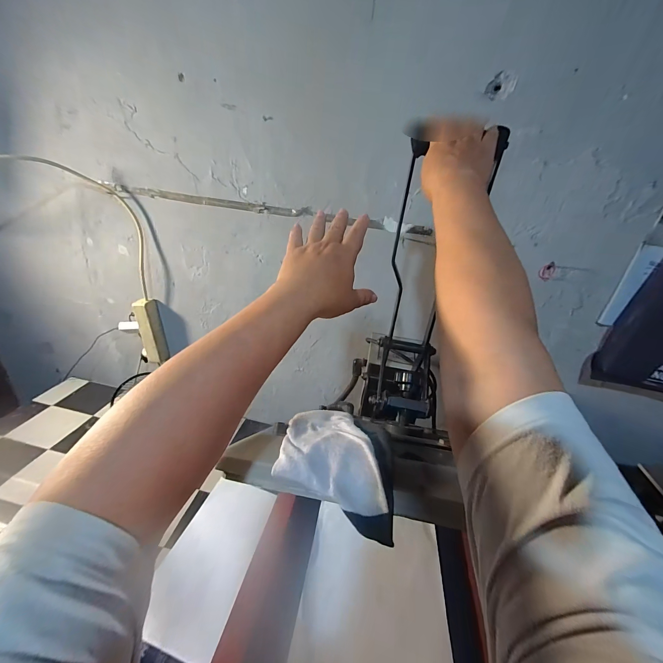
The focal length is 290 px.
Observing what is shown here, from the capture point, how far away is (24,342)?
1.138 metres

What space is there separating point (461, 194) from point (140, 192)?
838 millimetres

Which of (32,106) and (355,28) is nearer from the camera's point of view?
(355,28)

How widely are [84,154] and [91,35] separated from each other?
25.2cm

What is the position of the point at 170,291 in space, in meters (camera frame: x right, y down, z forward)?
(-0.492, -0.124, 0.893)

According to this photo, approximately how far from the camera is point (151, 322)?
90.5 cm

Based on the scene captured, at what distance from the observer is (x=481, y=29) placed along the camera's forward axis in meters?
0.540

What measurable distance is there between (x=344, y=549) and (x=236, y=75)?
0.946 metres

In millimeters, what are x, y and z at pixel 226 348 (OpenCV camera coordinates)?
(-76, 13, 213)

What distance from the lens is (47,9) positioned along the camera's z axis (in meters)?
0.641

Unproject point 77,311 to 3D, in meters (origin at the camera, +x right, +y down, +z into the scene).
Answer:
(-0.884, -0.071, 1.014)

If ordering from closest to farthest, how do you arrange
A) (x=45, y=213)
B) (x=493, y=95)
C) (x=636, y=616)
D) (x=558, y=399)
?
1. (x=636, y=616)
2. (x=558, y=399)
3. (x=493, y=95)
4. (x=45, y=213)

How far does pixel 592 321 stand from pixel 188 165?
1.082m

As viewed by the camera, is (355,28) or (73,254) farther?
(73,254)

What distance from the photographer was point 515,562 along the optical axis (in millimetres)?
158

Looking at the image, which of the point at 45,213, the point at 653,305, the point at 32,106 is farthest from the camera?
the point at 45,213

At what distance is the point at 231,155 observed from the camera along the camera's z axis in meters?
0.701

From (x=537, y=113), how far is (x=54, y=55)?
106.3cm

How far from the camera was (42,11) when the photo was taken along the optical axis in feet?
2.114

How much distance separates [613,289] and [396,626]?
0.819 meters

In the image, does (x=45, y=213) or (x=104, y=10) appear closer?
(x=104, y=10)

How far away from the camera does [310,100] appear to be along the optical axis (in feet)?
2.101

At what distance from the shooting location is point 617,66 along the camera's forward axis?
519mm
